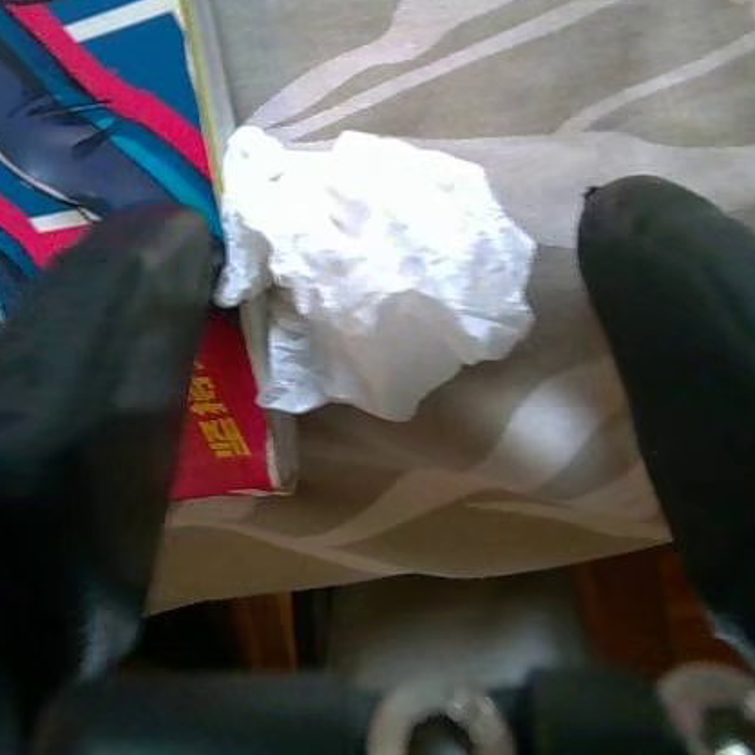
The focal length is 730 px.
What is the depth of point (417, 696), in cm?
5.2
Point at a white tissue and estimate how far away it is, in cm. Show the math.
Position in the image: (382, 243)
Edge pixels: (225, 268), (525, 283)
Size in pixels = √((525 − 225)² + (283 − 268)²) = 300 px
Actual size ≈ 4.1 cm
Distance from the camera = focal length × actual size ÷ size in pixels = 730 × 4.1 ÷ 300 = 10.0 cm
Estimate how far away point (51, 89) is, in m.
0.103
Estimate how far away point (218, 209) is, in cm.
10.4
